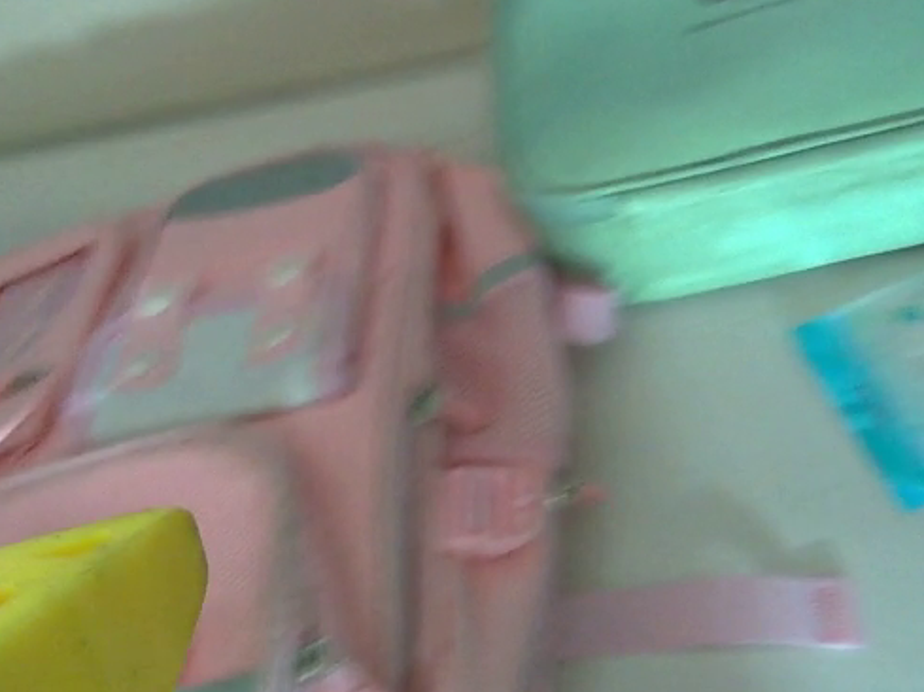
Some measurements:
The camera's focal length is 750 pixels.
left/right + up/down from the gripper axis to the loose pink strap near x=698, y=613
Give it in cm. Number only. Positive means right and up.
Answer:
+5, -18
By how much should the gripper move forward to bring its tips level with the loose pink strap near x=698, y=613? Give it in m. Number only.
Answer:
0.14
